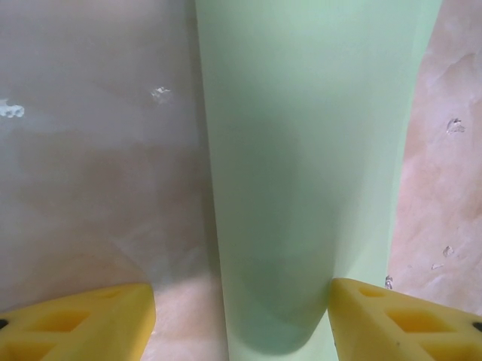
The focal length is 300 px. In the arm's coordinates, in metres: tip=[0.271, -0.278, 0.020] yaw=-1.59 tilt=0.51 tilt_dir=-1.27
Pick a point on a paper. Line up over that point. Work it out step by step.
Paper: pixel (302, 150)
Where the gripper would land: (238, 291)
Gap right in the picture: about 0.017 m
Gap up in the picture: about 0.044 m
Picture right, in the arm's axes = (cos(yaw), sin(yaw)) = (cos(-1.59), sin(-1.59)) = (-0.019, -1.000)
Picture up, in the arm's axes = (-sin(yaw), cos(yaw)) = (1.000, -0.019)
Move = gap right * picture right + gap up * picture up = 0.017 * (-0.019, -1.000) + 0.044 * (1.000, -0.019) = (0.044, -0.018) m
Target = tip + move = (0.271, -0.278) + (0.044, -0.018) = (0.315, -0.296) m
Length of the move = sqrt(0.044^2 + (-0.018)^2) = 0.048 m
Already lined up (within 0.02 m)? 0.048 >= 0.02, so no
